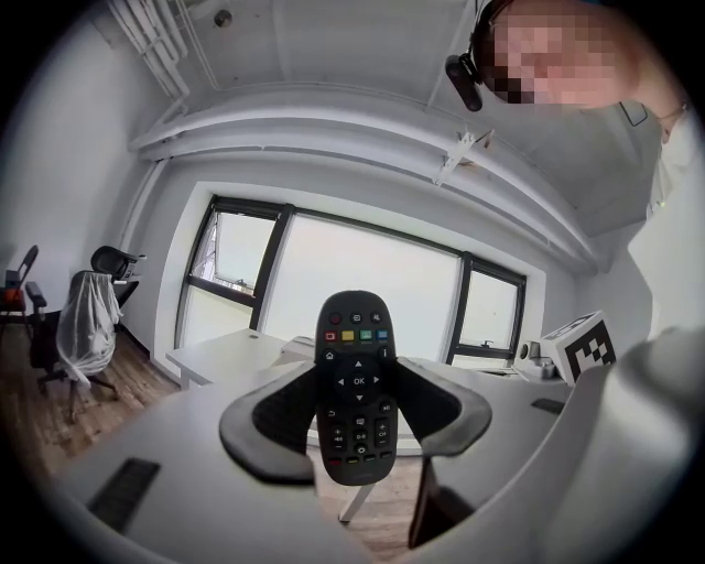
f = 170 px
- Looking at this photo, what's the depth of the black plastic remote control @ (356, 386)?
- 9.5 cm, roughly.
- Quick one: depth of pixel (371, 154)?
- Roughly 86.1 cm.
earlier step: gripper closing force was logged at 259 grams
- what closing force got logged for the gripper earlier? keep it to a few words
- 259 grams
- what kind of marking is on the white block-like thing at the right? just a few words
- a black and white square marker pattern
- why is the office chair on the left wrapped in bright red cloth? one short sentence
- it's not red cloth, the chair is covered in clear or whitish plastic.
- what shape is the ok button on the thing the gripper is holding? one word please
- round
